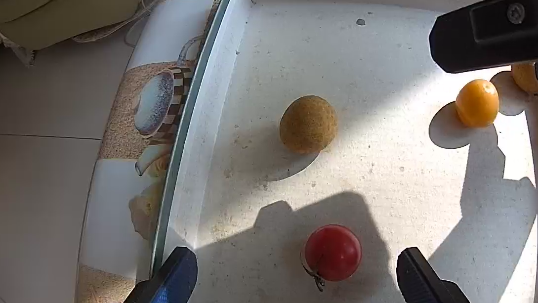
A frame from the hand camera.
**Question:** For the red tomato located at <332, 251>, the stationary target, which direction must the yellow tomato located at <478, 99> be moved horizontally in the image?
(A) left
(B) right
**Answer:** (A) left

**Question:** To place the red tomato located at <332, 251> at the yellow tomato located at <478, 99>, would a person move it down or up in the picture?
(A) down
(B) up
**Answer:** (B) up

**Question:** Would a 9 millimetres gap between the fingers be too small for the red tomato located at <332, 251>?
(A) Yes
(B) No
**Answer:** (A) Yes

